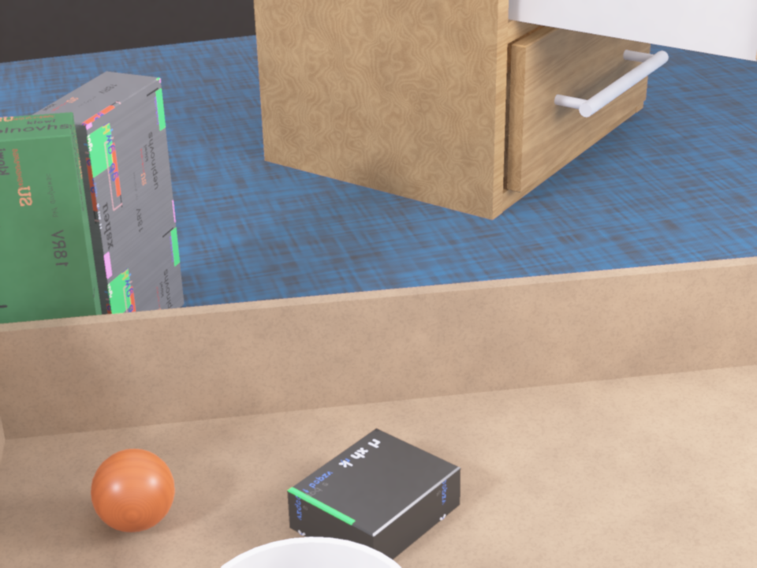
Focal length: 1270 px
How much depth separates the ball at (132, 490) from the point at (177, 412)? Answer: 0.108 m
Tell me if the box at (375, 495) is nearer to the camera than 1 m. Yes or no? Answer: yes
Does the gap between the lens and the point at (92, 505) exceed 2 m? Yes or no? Answer: no
At what distance from the camera does the point at (42, 44) appear? Answer: 3.950 m
How far is the point at (743, 275) from where the picture was taken? Answer: 0.761 m
Can you tell how far the point at (330, 50) is from the camera? Answer: 1.013 m
